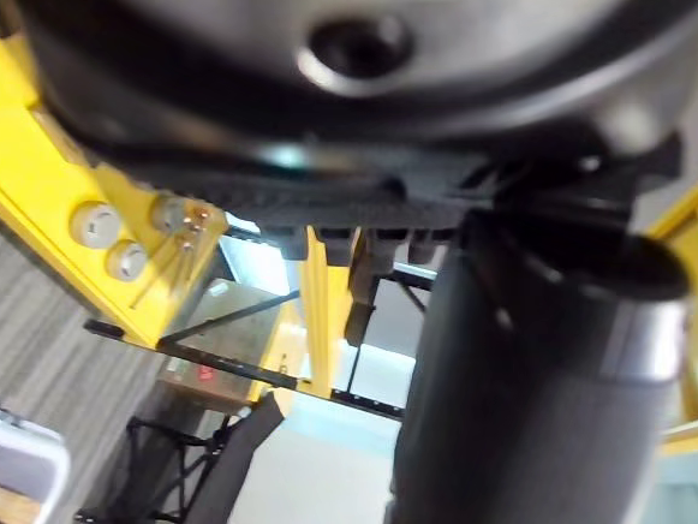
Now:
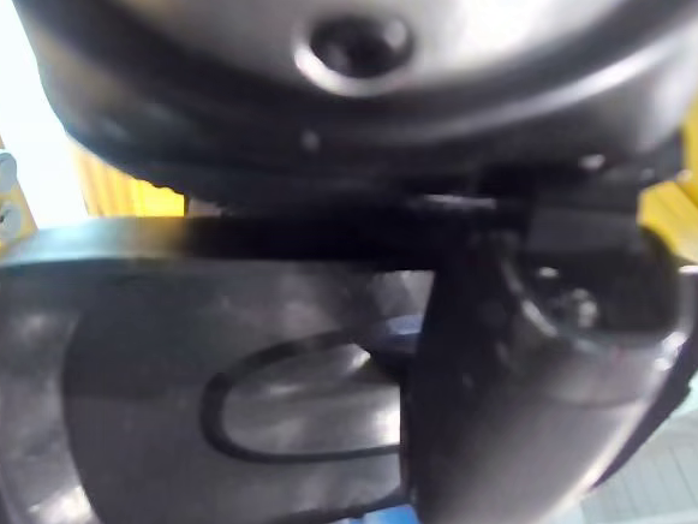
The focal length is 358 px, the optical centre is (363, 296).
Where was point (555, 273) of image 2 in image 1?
moved
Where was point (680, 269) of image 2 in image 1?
moved
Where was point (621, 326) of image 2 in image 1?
moved
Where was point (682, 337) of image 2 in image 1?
moved
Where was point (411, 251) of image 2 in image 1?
moved
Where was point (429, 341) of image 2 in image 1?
moved
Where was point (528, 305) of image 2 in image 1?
moved
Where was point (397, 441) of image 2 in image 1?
out of view
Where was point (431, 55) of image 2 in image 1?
moved
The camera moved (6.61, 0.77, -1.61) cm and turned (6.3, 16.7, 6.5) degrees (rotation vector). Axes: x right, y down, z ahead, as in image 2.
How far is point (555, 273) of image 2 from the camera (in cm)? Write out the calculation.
In image 1: it moved, so can't triangulate
Depth by eye ≈ 5.2 cm
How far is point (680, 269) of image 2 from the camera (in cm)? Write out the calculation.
In image 1: it moved, so can't triangulate
Depth by eye ≈ 5.1 cm
